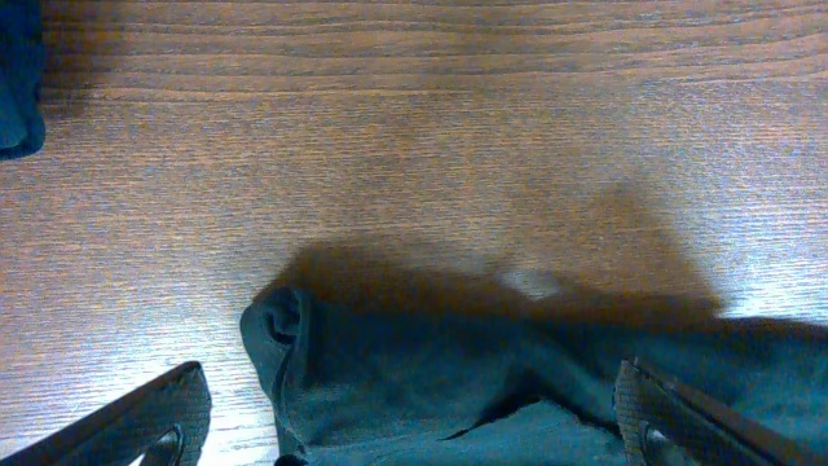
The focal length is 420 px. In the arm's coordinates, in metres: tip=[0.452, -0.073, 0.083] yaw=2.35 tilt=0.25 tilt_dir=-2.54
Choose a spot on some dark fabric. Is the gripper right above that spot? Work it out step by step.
Dark fabric: pixel (401, 388)
Going straight down, the gripper lands at: (403, 269)
Gap right in the picture ≈ -0.001 m
Gap up in the picture ≈ -0.048 m
Picture right, in the arm's axes = (cos(yaw), sin(yaw)) = (cos(2.35), sin(2.35)) = (-0.703, 0.711)
Picture up, in the arm's axes = (-sin(yaw), cos(yaw)) = (-0.711, -0.703)
Move = gap right * picture right + gap up * picture up = -0.001 * (-0.703, 0.711) + (-0.048) * (-0.711, -0.703) = (0.035, 0.033) m
Target = tip + move = (0.452, -0.073) + (0.035, 0.033) = (0.487, -0.040) m
Distance to move = sqrt(0.035^2 + 0.033^2) = 0.048 m
Lined up (within 0.02 m)? 0.048 >= 0.02, so no
